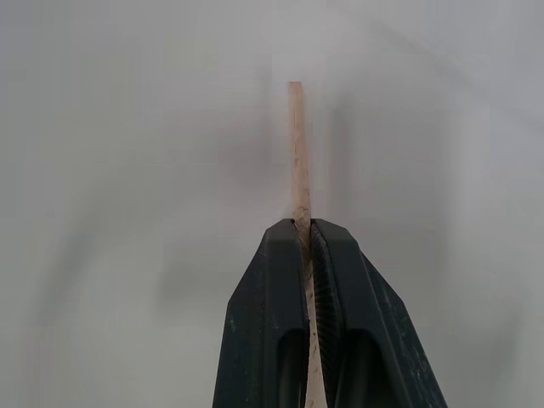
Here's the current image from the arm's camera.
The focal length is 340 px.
Between the surface at (316, 288) and the surface at (494, 341), the object deeper in the scene is the surface at (494, 341).
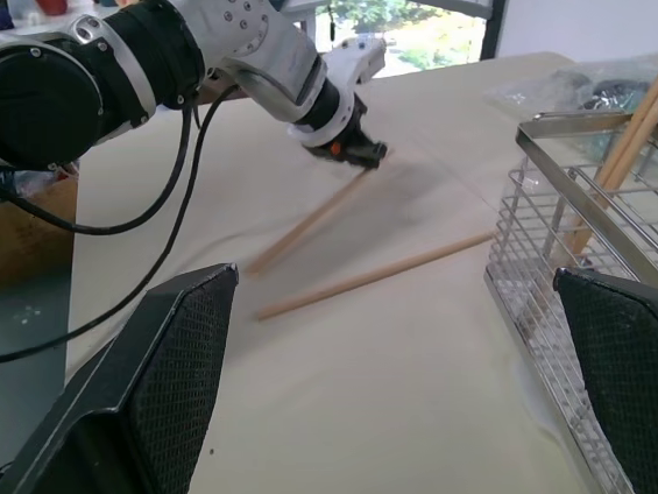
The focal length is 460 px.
Between the surface at (51, 120) and the surface at (545, 91), the object deeper in the scene is the surface at (545, 91).
